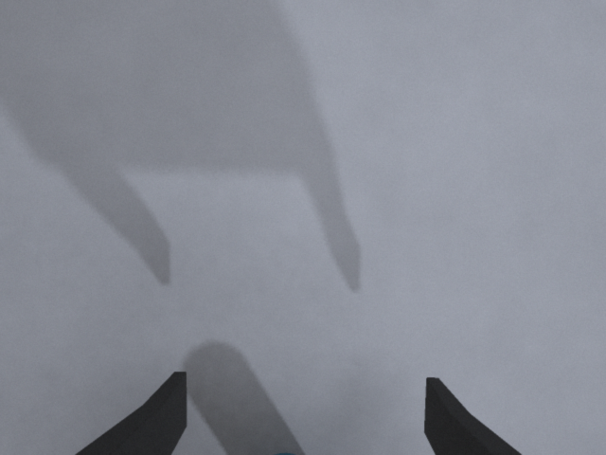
distance from camera to the surface at (211, 439) - 0.212 meters
the surface at (401, 151) z-depth - 0.201 meters
true distance the surface at (373, 5) to the surface at (74, 161) - 0.174 meters
measured depth of the surface at (206, 169) - 0.204 meters
